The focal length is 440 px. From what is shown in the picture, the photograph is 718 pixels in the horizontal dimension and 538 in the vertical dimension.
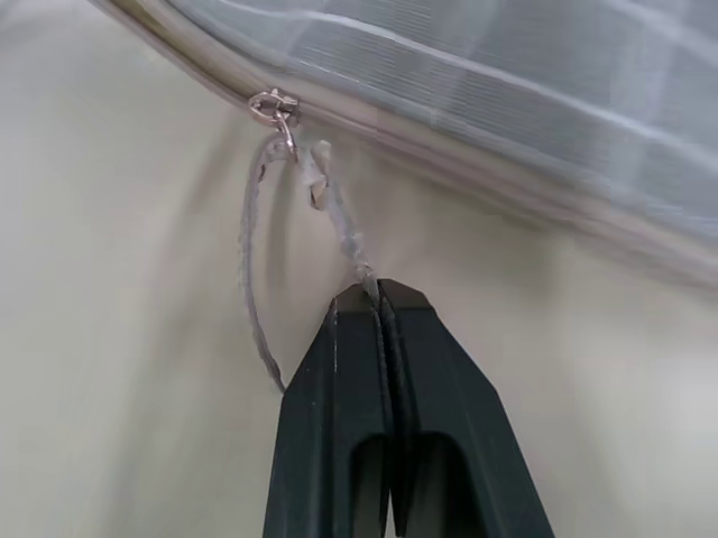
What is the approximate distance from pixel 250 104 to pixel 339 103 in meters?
0.020

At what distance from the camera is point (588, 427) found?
0.294 ft

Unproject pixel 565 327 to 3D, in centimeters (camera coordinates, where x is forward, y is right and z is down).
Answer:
(9.4, 4.5, 1.3)

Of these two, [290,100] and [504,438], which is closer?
[504,438]

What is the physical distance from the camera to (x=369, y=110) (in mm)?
89

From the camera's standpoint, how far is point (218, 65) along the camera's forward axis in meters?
0.095

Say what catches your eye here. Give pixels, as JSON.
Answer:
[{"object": "zipper cord", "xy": [336, 223]}]

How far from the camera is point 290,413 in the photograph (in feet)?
0.205

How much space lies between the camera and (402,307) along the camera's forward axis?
0.076 meters

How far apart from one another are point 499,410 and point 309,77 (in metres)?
0.072

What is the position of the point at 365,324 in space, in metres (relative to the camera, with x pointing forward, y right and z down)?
(0.073, 0.002, 0.009)

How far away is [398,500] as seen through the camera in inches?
2.54

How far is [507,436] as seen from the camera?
60 millimetres

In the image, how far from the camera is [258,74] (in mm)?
91

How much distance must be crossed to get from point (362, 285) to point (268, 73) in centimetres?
4.8

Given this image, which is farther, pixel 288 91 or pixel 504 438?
pixel 288 91
